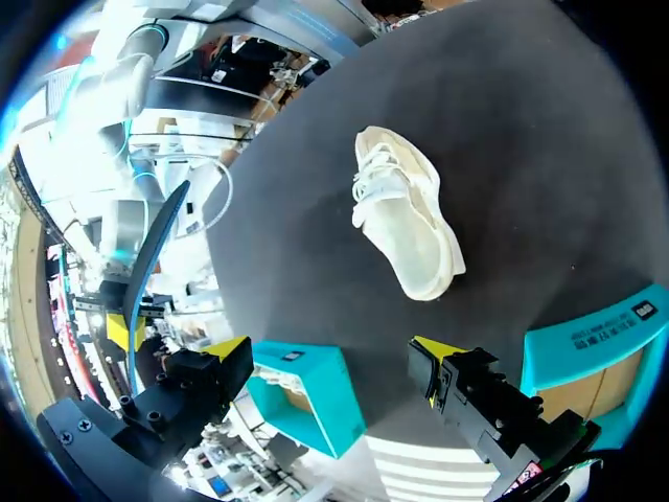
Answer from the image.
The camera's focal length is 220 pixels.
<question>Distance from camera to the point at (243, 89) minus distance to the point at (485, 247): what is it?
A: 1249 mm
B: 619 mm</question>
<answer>A</answer>
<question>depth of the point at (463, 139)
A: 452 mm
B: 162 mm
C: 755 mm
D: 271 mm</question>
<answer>D</answer>
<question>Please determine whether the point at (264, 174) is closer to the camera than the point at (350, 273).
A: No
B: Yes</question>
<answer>A</answer>
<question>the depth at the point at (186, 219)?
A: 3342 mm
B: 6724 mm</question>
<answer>A</answer>
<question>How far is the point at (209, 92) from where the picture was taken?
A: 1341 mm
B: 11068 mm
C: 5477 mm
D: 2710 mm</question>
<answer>A</answer>
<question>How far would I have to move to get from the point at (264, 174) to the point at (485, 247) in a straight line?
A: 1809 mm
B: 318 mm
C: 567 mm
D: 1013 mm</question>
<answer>C</answer>
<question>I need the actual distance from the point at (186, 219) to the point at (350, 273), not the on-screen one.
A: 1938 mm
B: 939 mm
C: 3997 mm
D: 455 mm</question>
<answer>C</answer>
